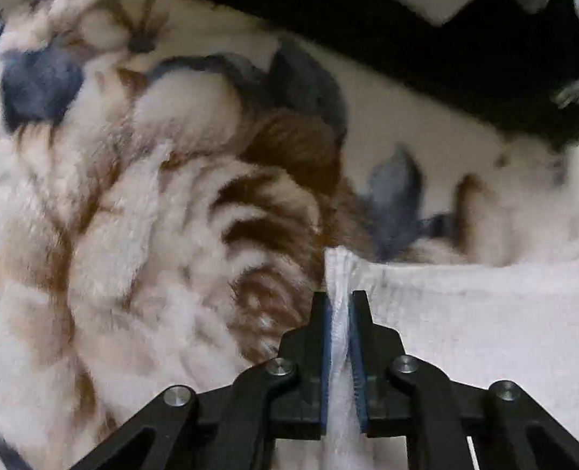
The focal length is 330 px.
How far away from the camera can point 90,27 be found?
0.088 metres

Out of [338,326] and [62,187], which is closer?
[62,187]

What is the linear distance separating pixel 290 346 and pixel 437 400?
4.2cm

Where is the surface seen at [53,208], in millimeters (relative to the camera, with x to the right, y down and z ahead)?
(-75, -7, 83)

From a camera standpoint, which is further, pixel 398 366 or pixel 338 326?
pixel 338 326

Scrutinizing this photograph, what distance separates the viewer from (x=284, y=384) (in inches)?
2.89

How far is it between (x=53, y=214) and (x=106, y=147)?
28 millimetres

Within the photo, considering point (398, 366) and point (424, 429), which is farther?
point (398, 366)

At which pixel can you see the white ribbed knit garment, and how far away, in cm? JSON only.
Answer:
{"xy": [490, 333], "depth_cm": 14.2}

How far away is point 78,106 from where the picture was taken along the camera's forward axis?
8.7 centimetres

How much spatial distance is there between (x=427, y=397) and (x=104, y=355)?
0.094 m

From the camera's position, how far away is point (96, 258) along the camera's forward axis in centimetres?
8.8

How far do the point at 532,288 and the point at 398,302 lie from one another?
94 millimetres

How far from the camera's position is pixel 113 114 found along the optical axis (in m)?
0.091

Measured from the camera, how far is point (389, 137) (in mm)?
140

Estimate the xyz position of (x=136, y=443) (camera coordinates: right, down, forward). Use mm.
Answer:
(-34, 45, 55)

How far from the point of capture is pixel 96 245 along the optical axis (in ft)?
0.291

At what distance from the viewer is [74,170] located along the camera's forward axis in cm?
8.6
